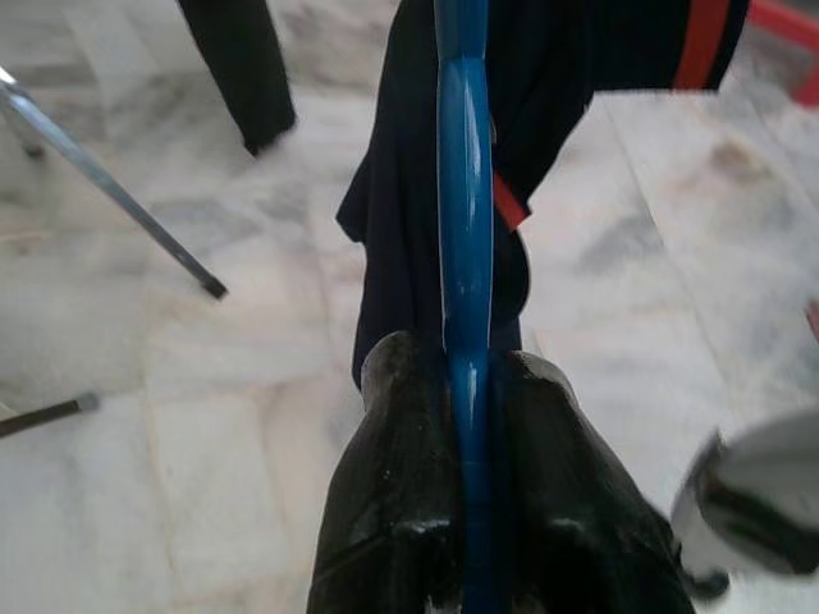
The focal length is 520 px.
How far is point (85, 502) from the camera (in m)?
0.726
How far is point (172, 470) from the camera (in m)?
0.742
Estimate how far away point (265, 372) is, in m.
0.803
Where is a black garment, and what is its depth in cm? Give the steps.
Pixel: (234, 32)
Edges: (215, 78), (280, 51)
Apparent size = √((280 - 215)² + (78 - 51)²) = 70 px
Physical size ≈ 11.2 cm
Distance = focal length × physical size / apparent size = 520 × 11.2 / 70 = 83.2 cm
